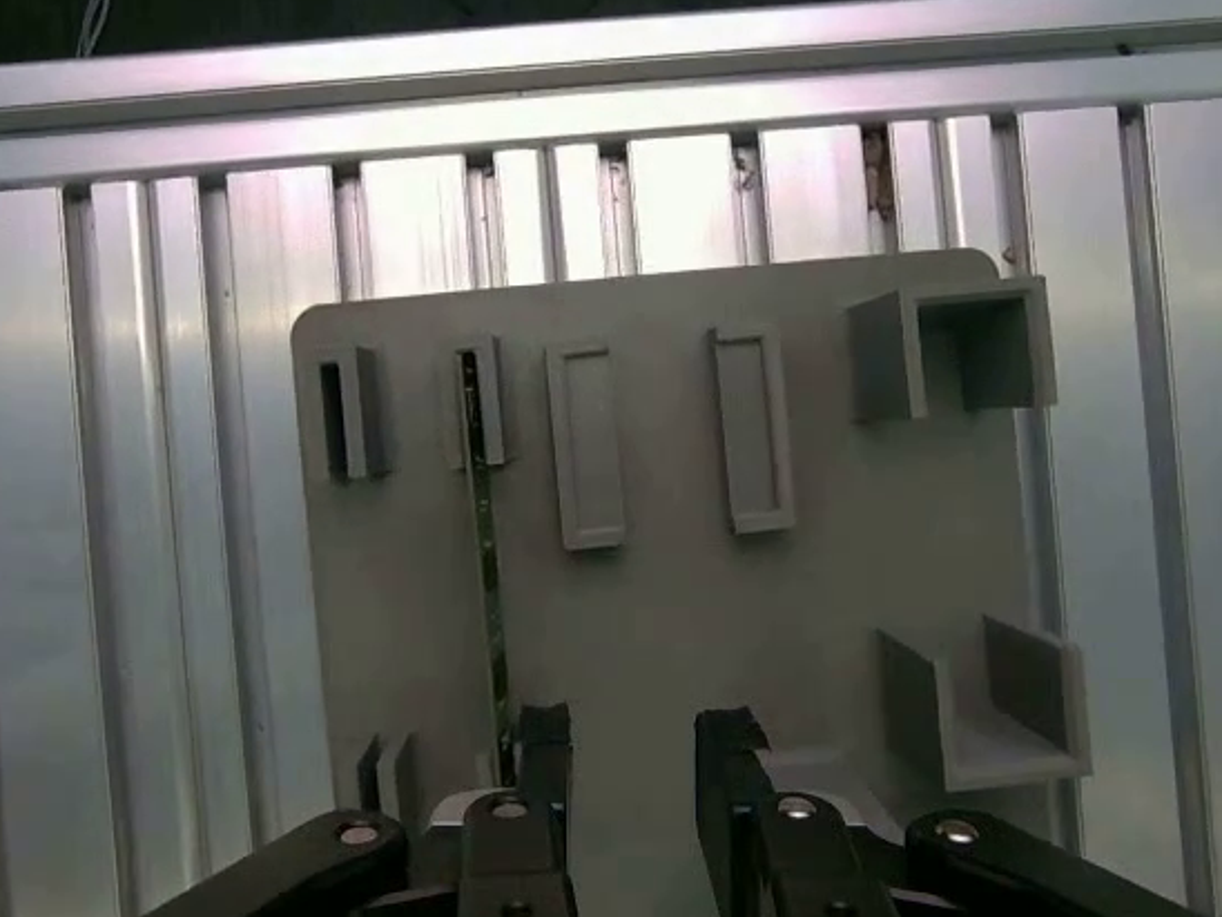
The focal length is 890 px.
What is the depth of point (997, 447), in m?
0.257
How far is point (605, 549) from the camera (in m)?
0.253
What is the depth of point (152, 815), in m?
0.259
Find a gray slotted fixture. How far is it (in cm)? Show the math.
Pixel: (719, 543)
Edges: (322, 631), (1024, 567)
Size in the image = sqrt((1024 - 322)^2 + (631 - 567)^2) = 705 px
Real size: about 20.4 cm
Distance = focal length * real size / size in the image = 890 * 20.4 / 705 = 25.8 cm
